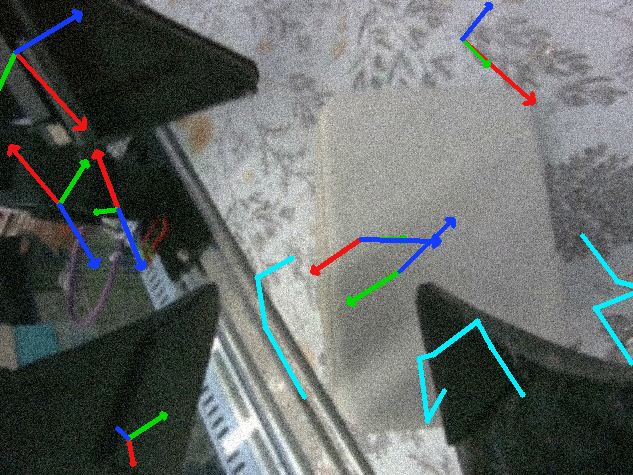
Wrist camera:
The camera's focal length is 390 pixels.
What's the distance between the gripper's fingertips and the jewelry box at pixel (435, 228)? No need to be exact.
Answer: 0.07 m
